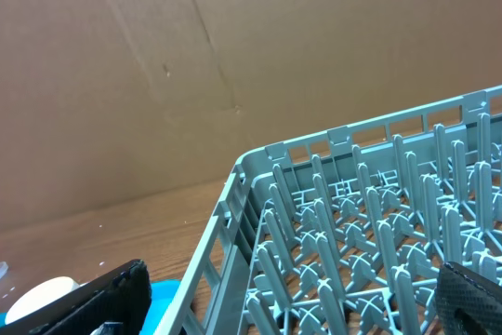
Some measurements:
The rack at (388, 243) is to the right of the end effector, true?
Yes
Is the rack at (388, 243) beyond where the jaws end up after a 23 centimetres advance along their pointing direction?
No
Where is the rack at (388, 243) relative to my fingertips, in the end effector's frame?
8.1 centimetres to the right, 9.5 centimetres down and 13.4 centimetres forward
